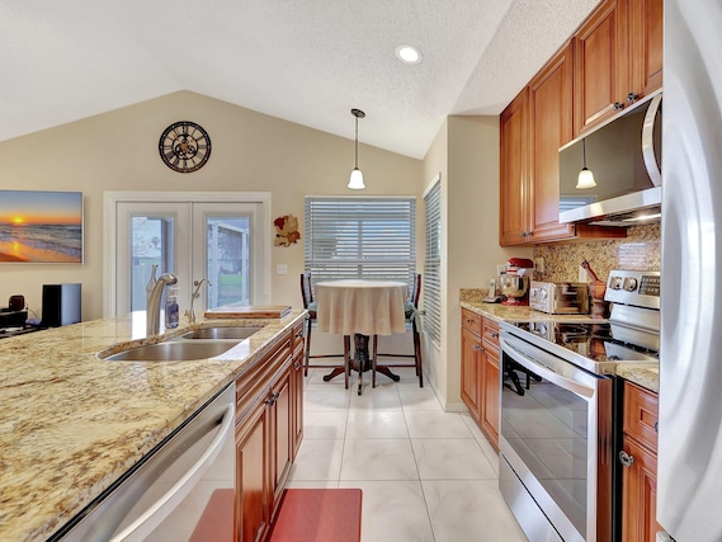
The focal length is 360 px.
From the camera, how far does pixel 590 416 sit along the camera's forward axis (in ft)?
3.56

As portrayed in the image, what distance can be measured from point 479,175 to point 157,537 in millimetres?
2828

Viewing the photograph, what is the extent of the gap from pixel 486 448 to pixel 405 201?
2782 mm

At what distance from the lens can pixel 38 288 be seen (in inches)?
166

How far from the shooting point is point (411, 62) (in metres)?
2.36

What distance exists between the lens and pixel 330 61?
2.66m

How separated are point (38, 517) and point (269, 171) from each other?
4.18m

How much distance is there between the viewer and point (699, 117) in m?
0.56

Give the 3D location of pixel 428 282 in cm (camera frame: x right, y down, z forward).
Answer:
(73, 12, 389)

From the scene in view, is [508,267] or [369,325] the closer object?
[508,267]

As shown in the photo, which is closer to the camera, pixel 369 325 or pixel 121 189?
pixel 369 325

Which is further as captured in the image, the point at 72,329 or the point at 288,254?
the point at 288,254

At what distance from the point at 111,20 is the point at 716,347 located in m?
4.01

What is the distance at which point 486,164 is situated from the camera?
2844mm

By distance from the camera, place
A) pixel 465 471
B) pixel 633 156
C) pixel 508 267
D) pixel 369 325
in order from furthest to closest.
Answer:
1. pixel 369 325
2. pixel 508 267
3. pixel 465 471
4. pixel 633 156

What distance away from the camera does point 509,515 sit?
5.45 feet

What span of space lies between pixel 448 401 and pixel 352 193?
2518 mm

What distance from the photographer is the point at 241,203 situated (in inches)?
168

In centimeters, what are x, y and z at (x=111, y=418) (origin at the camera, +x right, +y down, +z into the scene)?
(-44, 26, 66)

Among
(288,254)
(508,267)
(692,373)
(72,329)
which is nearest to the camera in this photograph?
(692,373)

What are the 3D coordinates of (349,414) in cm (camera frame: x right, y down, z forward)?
(-8, 112, 285)

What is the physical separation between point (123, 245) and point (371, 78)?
341 centimetres

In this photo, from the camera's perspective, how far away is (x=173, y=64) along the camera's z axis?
3.59 meters
